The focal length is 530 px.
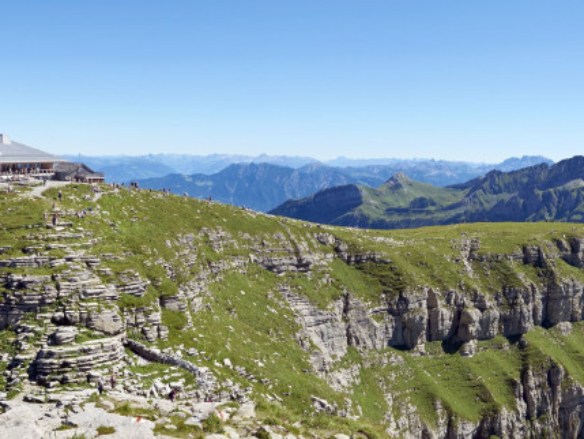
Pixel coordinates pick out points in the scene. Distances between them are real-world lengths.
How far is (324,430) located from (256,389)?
21.5 meters

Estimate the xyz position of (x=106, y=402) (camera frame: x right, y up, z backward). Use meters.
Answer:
(-12.22, -12.07, -33.57)

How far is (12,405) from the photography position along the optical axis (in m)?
35.7

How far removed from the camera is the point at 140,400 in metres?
33.9

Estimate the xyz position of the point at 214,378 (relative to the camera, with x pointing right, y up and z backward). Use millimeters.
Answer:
(-7085, -14271, -46510)

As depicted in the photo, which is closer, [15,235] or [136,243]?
[15,235]

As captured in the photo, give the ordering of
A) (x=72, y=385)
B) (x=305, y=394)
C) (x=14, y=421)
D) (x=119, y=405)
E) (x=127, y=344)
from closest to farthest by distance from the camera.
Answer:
(x=14, y=421)
(x=119, y=405)
(x=72, y=385)
(x=127, y=344)
(x=305, y=394)

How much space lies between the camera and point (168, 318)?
55412 mm

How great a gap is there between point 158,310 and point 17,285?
13.2 meters

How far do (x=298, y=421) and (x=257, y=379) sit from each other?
900 inches

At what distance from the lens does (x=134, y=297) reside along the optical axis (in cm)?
5175

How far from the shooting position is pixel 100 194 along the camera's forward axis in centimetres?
7722

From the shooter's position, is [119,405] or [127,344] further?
[127,344]

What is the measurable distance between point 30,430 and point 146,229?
50.8m

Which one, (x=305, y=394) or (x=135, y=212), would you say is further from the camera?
(x=135, y=212)

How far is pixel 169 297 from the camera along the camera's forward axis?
191ft

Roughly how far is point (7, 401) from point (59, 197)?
38.5 m

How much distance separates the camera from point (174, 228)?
7838cm

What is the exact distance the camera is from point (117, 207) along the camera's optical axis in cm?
7477

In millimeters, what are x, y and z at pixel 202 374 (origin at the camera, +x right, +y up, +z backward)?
(-8095, -13768, -45997)

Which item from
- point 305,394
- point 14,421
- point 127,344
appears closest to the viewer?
point 14,421

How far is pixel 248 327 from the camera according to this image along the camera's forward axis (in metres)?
71.4

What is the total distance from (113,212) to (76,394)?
1543 inches
